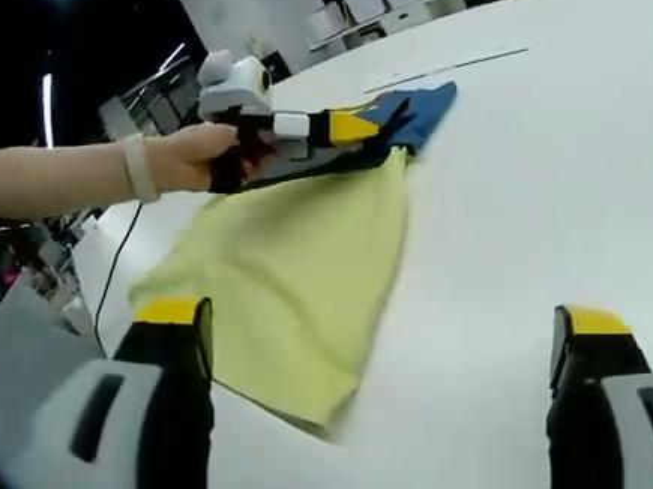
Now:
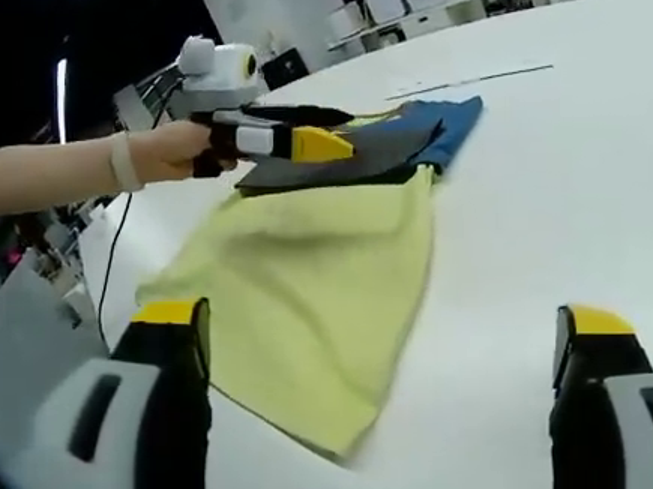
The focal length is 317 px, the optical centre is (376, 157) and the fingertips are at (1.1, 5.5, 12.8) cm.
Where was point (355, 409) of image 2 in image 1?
[336, 381]
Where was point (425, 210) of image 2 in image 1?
[399, 192]
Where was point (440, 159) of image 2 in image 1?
[414, 141]
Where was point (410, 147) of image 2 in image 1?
[385, 133]
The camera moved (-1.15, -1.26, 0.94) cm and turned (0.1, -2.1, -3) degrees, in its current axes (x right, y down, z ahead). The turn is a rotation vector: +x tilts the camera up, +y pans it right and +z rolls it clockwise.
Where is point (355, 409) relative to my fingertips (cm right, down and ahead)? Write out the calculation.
Match in image 1: (336, 381)
Lens distortion: too large to triangulate
Estimated depth: about 12.3 cm
Right of the camera: about -1.1 cm
Down from the camera: about 12.8 cm
Offset = (right, down, depth) - fingertips = (-1.1, 12.8, 12.3) - (1.1, 5.5, 12.8) = (-2.2, 7.3, -0.5) cm
Is that point where the fingertips would close? no
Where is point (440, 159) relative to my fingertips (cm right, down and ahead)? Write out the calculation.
Match in image 1: (414, 141)
Lens distortion: too large to triangulate
Estimated depth: about 28.2 cm
Right of the camera = (x - centre x) * depth / focal length = (440 - 376) * 28.2 / 317 = 5.7 cm
Down from the camera = (y - centre y) * depth / focal length = (159 - 157) * 28.2 / 317 = 0.2 cm
Offset = (right, down, depth) - fingertips = (5.7, 0.2, 28.2) - (1.1, 5.5, 12.8) = (4.6, -5.3, 15.4) cm
Is that point where the fingertips would close? no
